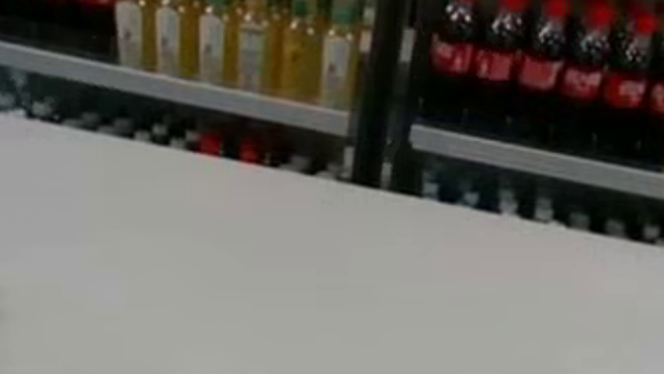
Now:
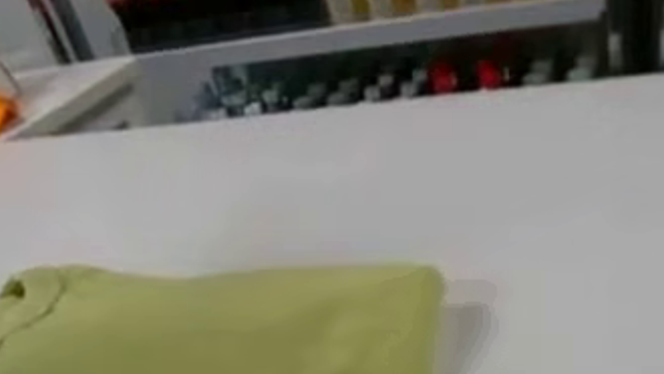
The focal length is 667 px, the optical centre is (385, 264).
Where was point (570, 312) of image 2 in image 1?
[210, 303]
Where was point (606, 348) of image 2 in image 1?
[224, 331]
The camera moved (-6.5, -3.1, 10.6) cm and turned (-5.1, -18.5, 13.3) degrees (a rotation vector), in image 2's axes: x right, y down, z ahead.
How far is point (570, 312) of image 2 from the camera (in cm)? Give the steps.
Same point in image 1: (210, 303)
Lens distortion: small
With the camera's turn undone = (210, 303) rotated by (5.1, 18.5, -13.3) degrees = (434, 257)
Shift in x = 434 − 570 = -136 px
Pixels from centre = 434 − 385 = 49 px
Depth = (focal length × move right − pixels from centre × move ahead) / shift = (667 × (-6.5) − 49 × 10.6) / (-136) = (-4335.5 − 519.4) / (-136) = -4854.9 / (-136) = 35.7 cm
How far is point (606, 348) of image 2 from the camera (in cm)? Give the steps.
Same point in image 1: (224, 331)
Lens distortion: small
With the camera's turn undone = (224, 331) rotated by (5.1, 18.5, -13.3) degrees = (453, 280)
Shift in x = 453 − 606 = -153 px
Pixels from centre = 453 − 385 = 68 px
Depth = (focal length × move right − pixels from centre × move ahead) / shift = (667 × (-6.5) − 68 × 10.6) / (-153) = (-4335.5 − 720.8) / (-153) = -5056.3 / (-153) = 33.0 cm
